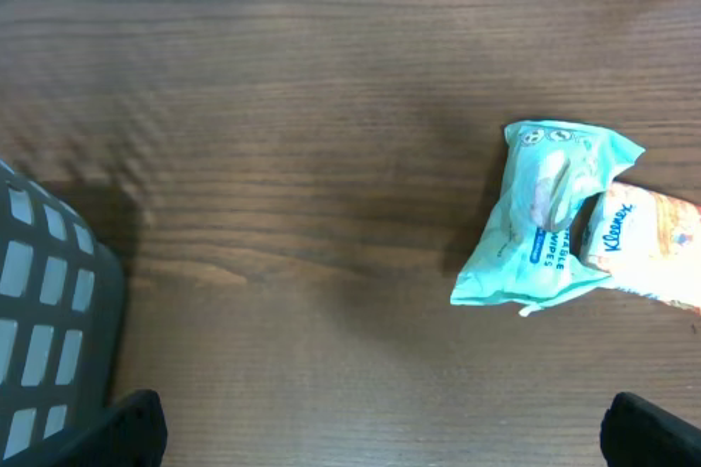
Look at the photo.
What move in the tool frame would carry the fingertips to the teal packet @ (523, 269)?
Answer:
0.071 meters to the right, 0.034 meters down, 0.130 meters forward.
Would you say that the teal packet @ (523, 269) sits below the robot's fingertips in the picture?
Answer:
No.
